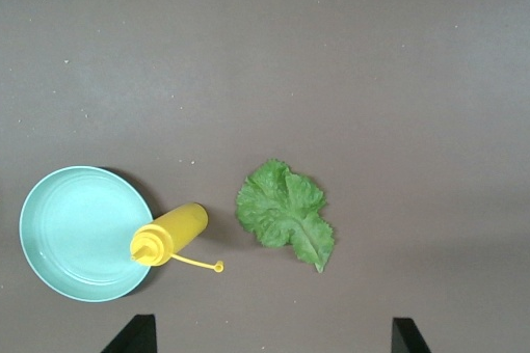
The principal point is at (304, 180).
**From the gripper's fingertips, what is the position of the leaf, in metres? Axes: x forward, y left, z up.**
(0.392, 0.024, 0.030)

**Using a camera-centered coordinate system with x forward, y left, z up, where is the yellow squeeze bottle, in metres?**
(0.428, 0.156, -0.065)

